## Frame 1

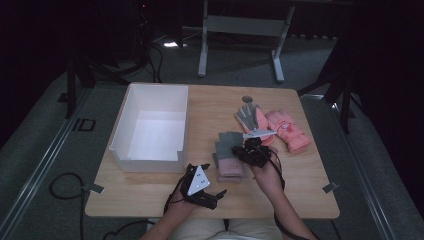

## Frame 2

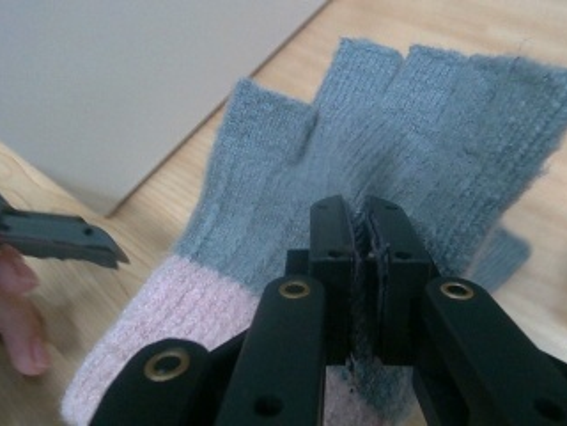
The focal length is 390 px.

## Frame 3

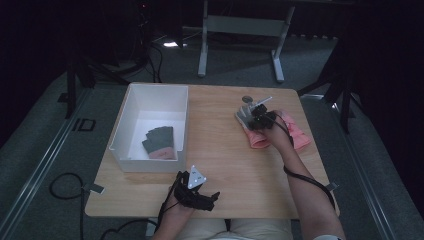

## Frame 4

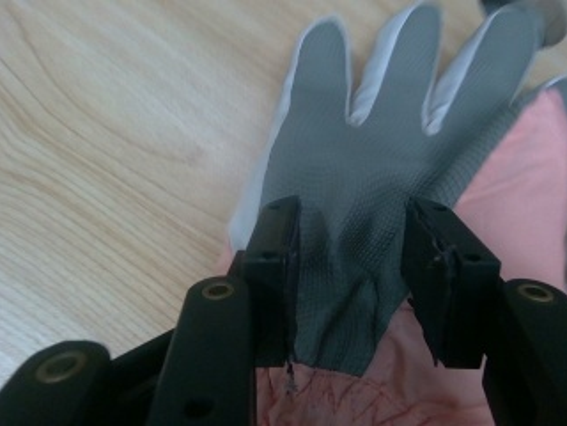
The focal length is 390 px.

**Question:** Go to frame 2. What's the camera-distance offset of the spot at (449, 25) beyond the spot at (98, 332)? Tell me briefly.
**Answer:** Around 6.2 centimetres, I think.

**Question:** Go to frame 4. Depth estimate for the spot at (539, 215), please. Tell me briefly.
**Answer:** Close to 9.1 centimetres.

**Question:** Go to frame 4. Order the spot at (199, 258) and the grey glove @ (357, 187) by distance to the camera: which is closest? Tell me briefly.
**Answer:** The closer one is the grey glove @ (357, 187).

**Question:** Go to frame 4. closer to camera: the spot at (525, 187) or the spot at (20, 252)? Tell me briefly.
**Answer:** That would be the spot at (525, 187).

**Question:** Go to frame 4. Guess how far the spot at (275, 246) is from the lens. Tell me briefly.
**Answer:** It's 7.6 centimetres away.

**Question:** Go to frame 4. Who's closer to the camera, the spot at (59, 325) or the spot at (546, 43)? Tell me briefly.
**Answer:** Going with the spot at (59, 325).

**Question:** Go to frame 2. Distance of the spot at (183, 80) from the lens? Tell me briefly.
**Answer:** Its depth is about 24.1 centimetres.

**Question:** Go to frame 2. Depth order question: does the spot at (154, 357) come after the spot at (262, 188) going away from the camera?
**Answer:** no

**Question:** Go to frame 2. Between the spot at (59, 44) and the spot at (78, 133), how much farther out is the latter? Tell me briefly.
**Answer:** Roughly 2.9 centimetres farther from the camera.

